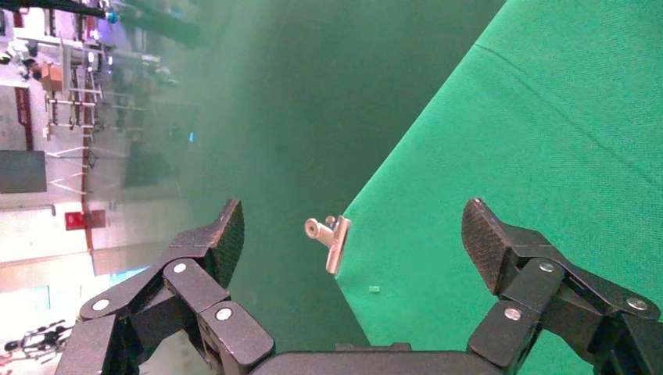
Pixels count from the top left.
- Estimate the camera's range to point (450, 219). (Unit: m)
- 0.30 m.
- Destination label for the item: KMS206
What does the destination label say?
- The destination label says KMS206.
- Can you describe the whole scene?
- A dark two-fingered gripper is open above the corner of a surface covered in green cloth, with a small metal clip at the corner. Beyond it is a smooth greenish floor, and a cluttered room with racks and equipment shows sideways along the left.
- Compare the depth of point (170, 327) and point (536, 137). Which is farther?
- Point (536, 137).
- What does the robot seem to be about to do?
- Grasp the clip on the table's corner
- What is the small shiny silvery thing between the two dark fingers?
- A metal clip
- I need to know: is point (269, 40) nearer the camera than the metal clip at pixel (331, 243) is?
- No.
